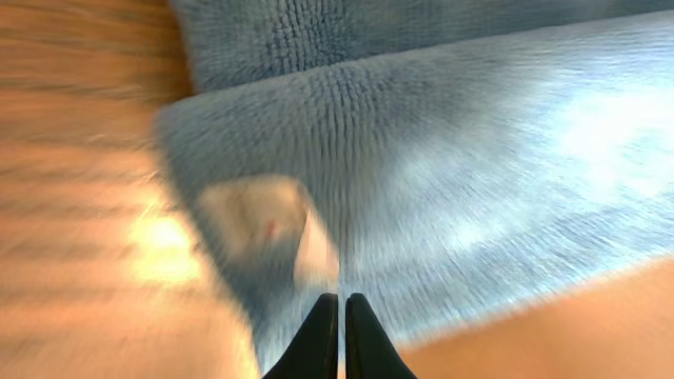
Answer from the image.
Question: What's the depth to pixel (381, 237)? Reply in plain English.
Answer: Roughly 11.2 centimetres from the viewpoint.

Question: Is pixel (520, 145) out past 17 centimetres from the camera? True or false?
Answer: False.

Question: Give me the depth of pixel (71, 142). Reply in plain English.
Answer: About 8.9 centimetres.

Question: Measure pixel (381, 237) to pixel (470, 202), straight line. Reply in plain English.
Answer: About 3.2 centimetres, straight-line.

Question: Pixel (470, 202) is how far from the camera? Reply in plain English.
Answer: That's 11.4 centimetres.

